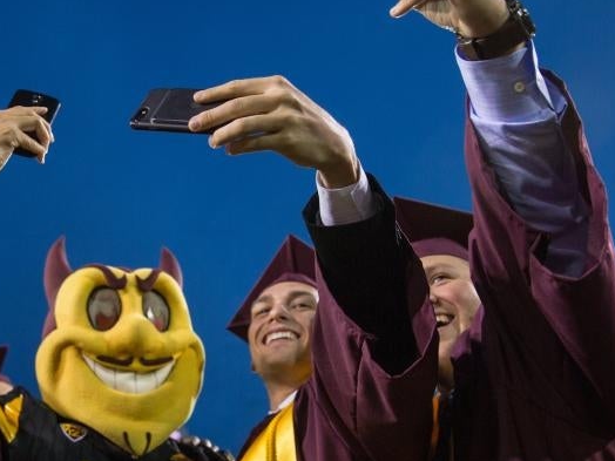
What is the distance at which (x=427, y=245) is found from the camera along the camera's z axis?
307 cm

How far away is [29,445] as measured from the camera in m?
3.05

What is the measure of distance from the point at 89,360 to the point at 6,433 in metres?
0.36

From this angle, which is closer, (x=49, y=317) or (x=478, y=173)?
(x=478, y=173)

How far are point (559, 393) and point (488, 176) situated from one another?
1.52 ft

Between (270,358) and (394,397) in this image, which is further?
(270,358)

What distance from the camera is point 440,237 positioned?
3.10m

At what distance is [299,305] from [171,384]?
0.51 metres

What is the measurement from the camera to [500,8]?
204 centimetres

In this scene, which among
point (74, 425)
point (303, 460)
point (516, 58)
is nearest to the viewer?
point (516, 58)

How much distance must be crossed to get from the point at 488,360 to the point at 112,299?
5.27ft

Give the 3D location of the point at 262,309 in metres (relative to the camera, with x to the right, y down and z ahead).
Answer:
(-0.16, 0.27, 3.49)

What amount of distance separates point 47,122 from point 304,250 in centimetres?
125

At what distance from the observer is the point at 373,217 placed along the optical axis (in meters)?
2.18

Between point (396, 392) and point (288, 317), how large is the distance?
1.28 metres

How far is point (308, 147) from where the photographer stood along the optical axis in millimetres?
2059

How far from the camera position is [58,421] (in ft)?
10.4

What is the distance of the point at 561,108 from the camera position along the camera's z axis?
2072 mm

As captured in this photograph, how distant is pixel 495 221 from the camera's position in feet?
6.87

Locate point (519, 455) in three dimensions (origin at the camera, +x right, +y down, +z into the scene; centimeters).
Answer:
(43, 46, 211)

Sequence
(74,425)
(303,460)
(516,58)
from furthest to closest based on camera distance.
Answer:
1. (74,425)
2. (303,460)
3. (516,58)

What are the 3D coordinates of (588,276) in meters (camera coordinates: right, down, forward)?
(0.52, 0.09, 1.95)

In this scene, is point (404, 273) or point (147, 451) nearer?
point (404, 273)
